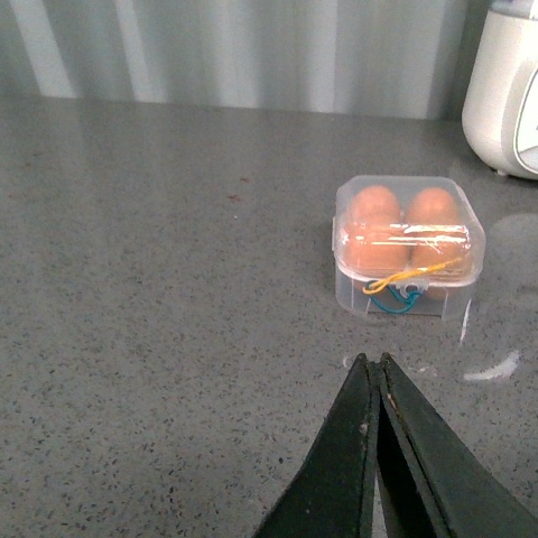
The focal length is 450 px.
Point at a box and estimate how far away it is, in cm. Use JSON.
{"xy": [408, 234], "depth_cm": 29.9}
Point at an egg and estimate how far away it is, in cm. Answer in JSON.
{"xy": [376, 204], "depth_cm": 32.7}
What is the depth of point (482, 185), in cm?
51.5
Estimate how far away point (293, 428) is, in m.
0.233
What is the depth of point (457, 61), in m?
0.687
